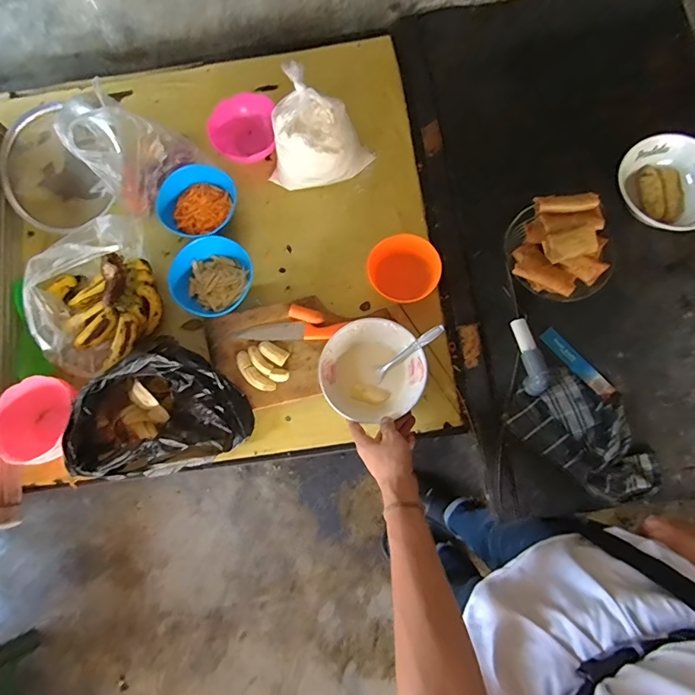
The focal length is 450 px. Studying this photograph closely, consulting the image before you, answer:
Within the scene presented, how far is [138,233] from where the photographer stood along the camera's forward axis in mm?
807

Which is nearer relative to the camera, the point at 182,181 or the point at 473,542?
the point at 182,181

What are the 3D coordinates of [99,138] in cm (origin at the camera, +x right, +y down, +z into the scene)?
(-44.9, -37.9, 82.2)

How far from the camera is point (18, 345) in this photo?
78.3 centimetres

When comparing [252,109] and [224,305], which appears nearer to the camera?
[224,305]

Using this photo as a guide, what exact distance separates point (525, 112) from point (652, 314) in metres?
0.435

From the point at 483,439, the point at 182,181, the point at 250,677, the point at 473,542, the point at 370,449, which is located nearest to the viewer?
the point at 370,449

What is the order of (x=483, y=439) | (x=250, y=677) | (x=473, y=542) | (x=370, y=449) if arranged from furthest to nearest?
(x=250, y=677) > (x=473, y=542) > (x=483, y=439) > (x=370, y=449)

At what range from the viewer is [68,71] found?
97.9cm

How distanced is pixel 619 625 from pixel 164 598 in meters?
1.453

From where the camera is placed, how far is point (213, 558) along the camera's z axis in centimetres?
148.0

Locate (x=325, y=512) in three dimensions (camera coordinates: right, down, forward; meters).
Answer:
(-0.071, 0.542, 1.492)

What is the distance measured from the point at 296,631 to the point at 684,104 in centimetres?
169.7

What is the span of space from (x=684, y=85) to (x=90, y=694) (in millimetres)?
2183

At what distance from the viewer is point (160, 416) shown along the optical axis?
67.5 centimetres

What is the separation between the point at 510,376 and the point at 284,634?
3.799 ft

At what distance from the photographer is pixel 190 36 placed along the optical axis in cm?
93.0

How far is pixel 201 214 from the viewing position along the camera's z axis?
80.3cm

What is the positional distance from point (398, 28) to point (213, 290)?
0.687 meters

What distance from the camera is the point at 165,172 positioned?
0.817 meters

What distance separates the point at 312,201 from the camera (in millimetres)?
834

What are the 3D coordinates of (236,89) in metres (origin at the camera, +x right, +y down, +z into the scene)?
(-0.224, -0.518, 0.909)

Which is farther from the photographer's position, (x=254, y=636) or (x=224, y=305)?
(x=254, y=636)
